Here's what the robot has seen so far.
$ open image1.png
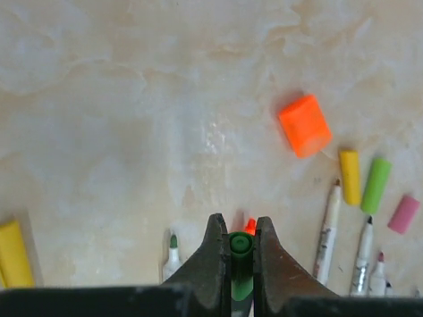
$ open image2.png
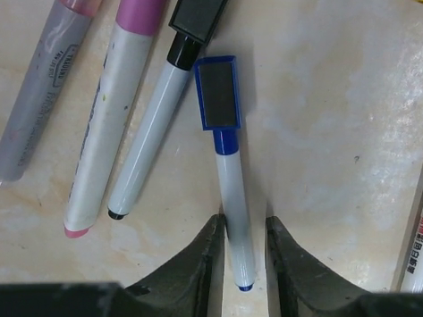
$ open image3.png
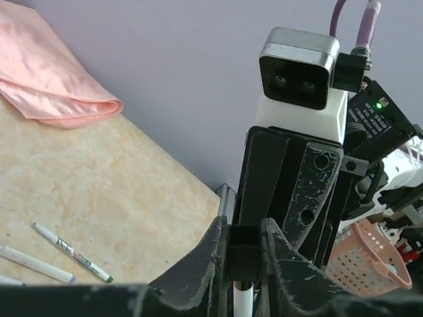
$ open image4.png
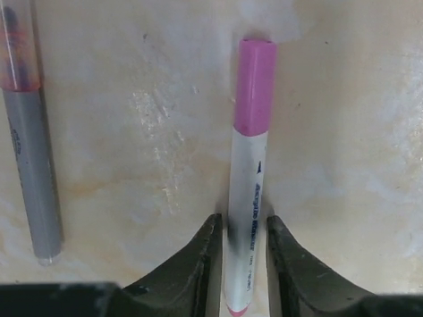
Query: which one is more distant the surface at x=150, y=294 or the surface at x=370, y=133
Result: surface at x=370, y=133
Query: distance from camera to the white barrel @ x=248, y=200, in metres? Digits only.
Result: 0.137
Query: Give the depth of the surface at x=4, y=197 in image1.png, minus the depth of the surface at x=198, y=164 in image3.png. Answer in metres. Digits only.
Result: -0.739
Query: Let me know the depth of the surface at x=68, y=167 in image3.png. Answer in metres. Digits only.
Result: 0.591
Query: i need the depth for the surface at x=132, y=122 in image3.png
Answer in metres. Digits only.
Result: 0.869
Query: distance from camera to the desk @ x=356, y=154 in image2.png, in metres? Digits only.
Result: 0.129
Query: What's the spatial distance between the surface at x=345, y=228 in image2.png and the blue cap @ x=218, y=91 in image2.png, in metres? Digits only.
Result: 0.081
